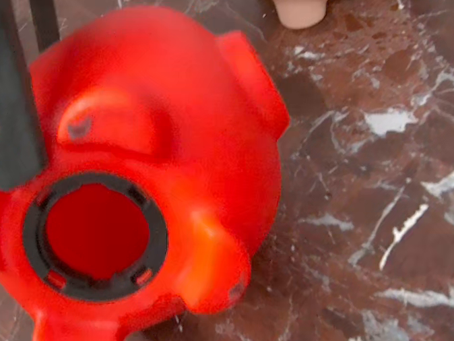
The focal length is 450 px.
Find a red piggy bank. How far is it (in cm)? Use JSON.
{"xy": [158, 87], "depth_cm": 12.8}
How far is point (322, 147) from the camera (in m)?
0.210
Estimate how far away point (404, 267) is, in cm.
16.7
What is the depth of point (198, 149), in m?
0.131
